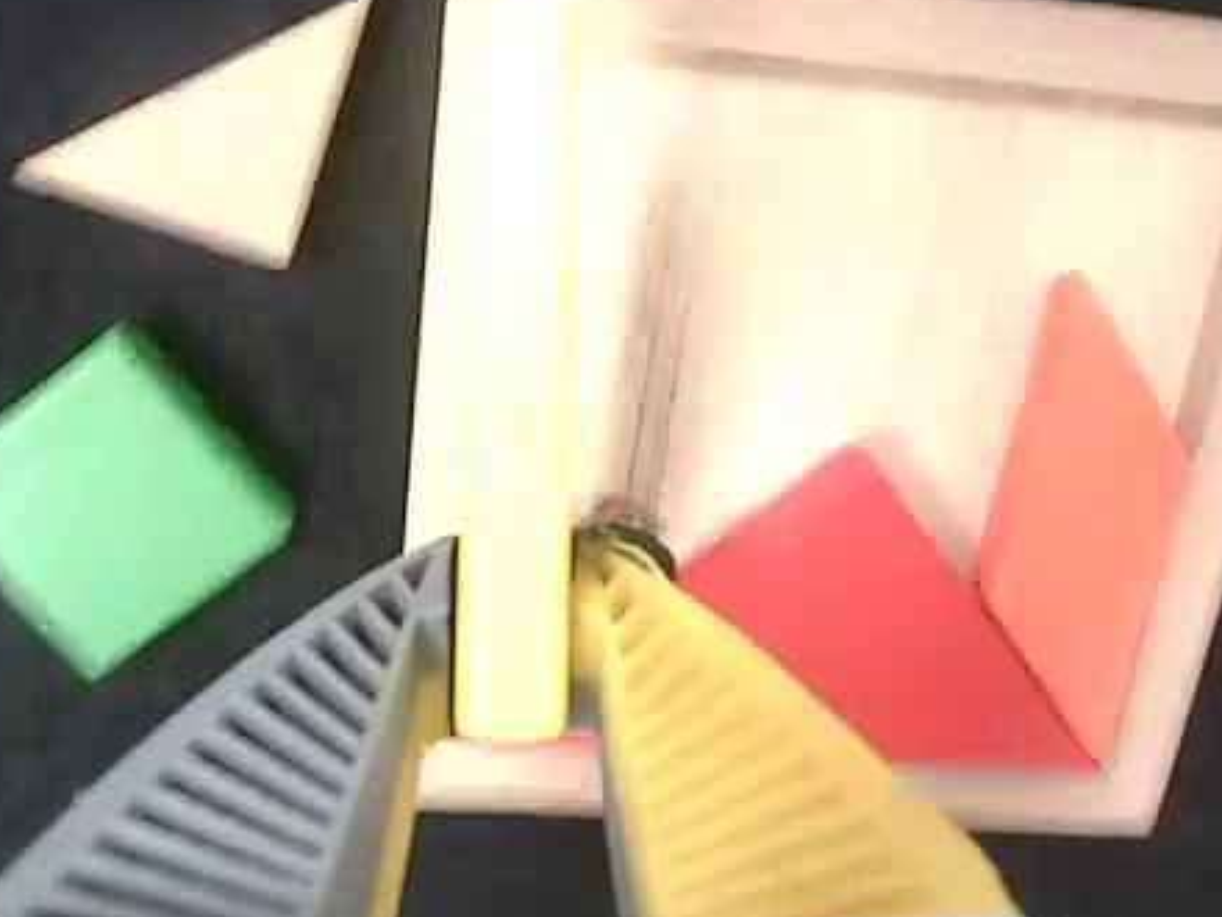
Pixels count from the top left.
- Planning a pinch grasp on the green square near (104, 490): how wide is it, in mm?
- That'd be about 37 millimeters.
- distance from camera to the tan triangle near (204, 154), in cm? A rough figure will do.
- Roughly 16 centimeters.
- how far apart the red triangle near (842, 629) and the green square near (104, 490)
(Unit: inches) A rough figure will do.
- That's roughly 4 inches.
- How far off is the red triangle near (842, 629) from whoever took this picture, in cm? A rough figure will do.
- It's about 18 centimeters away.
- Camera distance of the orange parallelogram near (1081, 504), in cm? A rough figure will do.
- Looks like 18 centimeters.
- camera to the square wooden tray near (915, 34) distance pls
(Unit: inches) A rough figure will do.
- The square wooden tray near (915, 34) sits about 6 inches away.
